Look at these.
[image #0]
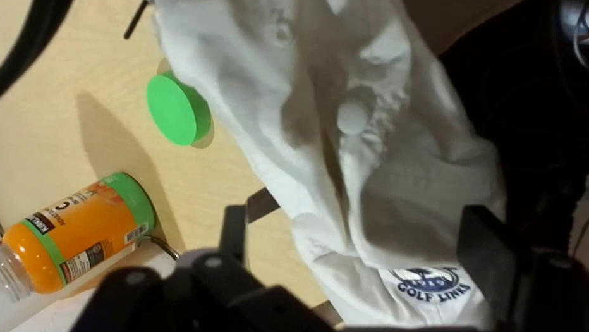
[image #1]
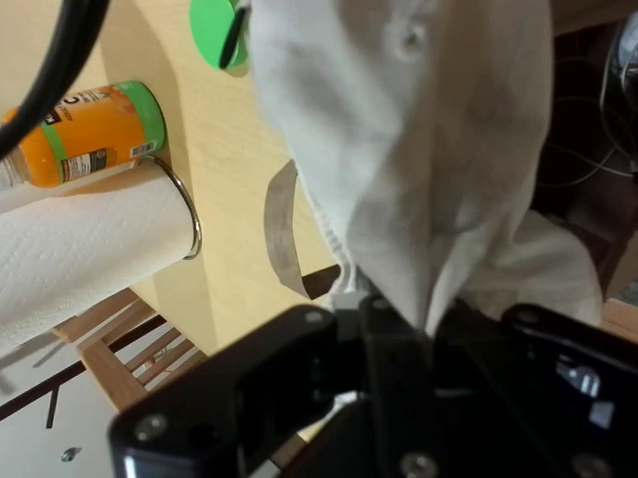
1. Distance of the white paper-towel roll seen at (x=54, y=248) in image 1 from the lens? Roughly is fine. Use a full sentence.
The picture puts the white paper-towel roll seen at (x=54, y=248) in image 1 at a depth of 505 millimetres.
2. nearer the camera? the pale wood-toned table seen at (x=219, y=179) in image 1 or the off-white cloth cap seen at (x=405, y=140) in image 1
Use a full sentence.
Comparing the pale wood-toned table seen at (x=219, y=179) in image 1 with the off-white cloth cap seen at (x=405, y=140) in image 1, the nearer to the camera is the off-white cloth cap.
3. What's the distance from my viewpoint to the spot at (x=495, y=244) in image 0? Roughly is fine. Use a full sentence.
Along the camera's viewing axis, the spot at (x=495, y=244) in image 0 is 142 millimetres out.
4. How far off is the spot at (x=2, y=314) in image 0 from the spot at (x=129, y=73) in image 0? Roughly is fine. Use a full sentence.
The distance separating the spot at (x=129, y=73) in image 0 and the spot at (x=2, y=314) in image 0 is roughly 319 millimetres.
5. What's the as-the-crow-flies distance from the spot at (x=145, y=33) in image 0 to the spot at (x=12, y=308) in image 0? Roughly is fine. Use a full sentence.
The spot at (x=12, y=308) in image 0 lies at a distance from the spot at (x=145, y=33) in image 0 of about 360 millimetres.
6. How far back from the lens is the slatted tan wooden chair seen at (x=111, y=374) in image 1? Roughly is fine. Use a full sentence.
Measured from the camera, the slatted tan wooden chair seen at (x=111, y=374) in image 1 is 970 millimetres away.
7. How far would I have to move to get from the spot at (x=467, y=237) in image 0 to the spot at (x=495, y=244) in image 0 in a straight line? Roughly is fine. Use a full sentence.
The spot at (x=495, y=244) in image 0 lies at a distance from the spot at (x=467, y=237) in image 0 of about 21 millimetres.
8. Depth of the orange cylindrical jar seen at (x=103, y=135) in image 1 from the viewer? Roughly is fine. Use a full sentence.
Along the camera's viewing axis, the orange cylindrical jar seen at (x=103, y=135) in image 1 is 524 millimetres out.
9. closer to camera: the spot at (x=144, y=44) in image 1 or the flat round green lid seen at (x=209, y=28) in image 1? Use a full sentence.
In the comparison between the spot at (x=144, y=44) in image 1 and the flat round green lid seen at (x=209, y=28) in image 1, the closer to the camera is the flat round green lid seen at (x=209, y=28) in image 1.
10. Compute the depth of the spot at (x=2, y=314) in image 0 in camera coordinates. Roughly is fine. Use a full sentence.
The picture puts the spot at (x=2, y=314) in image 0 at a depth of 515 millimetres.
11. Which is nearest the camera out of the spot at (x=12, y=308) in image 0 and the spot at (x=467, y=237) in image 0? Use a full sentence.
Between the spot at (x=12, y=308) in image 0 and the spot at (x=467, y=237) in image 0, the lens is nearest to the spot at (x=467, y=237) in image 0.
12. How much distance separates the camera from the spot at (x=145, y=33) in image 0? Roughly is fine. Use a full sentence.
Looking through the camera, the spot at (x=145, y=33) in image 0 is about 427 millimetres away.
